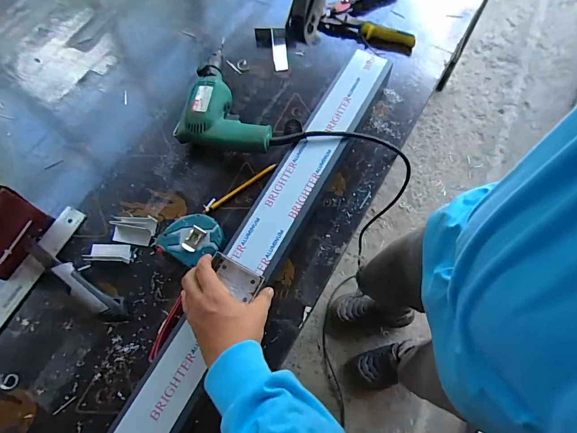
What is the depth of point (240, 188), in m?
0.577
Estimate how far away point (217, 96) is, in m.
0.586
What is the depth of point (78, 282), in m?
0.514
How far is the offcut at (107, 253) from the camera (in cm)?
54.0
